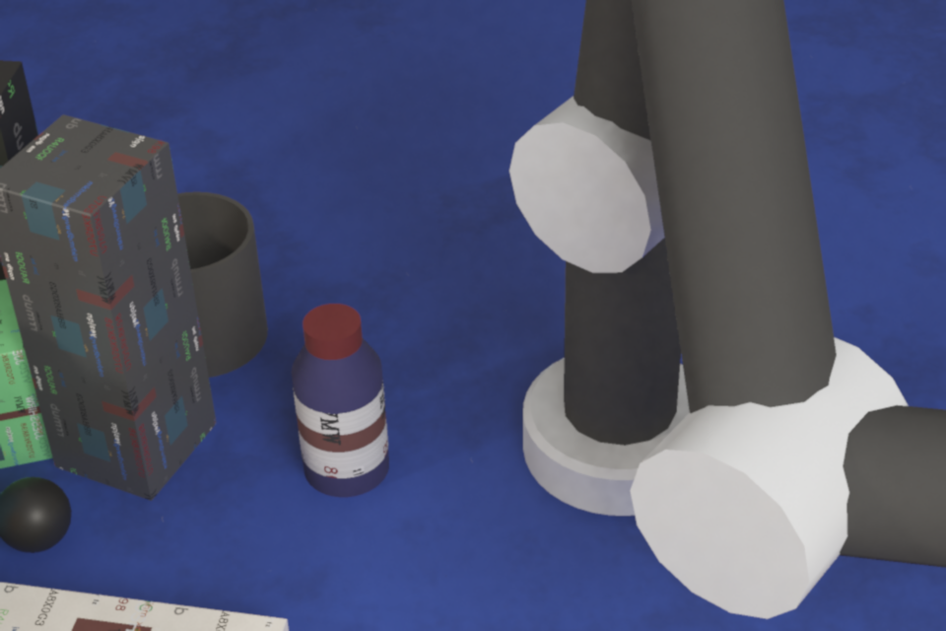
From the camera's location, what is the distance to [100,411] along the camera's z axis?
88.9cm

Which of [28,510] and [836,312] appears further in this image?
[836,312]

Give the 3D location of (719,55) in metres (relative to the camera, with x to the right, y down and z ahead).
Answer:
(0.097, -0.102, 0.658)

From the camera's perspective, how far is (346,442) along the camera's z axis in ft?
2.929

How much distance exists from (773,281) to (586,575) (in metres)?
0.272

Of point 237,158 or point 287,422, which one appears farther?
point 237,158

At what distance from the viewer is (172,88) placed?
1.241 metres

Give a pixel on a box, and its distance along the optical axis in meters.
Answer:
[105,303], 0.830 meters

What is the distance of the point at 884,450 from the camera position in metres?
0.643

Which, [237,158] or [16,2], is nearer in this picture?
[237,158]

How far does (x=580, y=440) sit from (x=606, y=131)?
20.4cm

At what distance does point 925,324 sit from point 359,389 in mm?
364

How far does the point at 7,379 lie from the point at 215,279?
12.8 centimetres

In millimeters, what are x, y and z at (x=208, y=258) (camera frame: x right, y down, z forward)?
(-162, -35, 1033)

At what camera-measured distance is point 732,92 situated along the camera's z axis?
0.657 m

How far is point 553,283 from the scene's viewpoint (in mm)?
1056

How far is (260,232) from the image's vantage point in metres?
1.104

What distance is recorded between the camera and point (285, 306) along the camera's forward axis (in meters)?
1.046
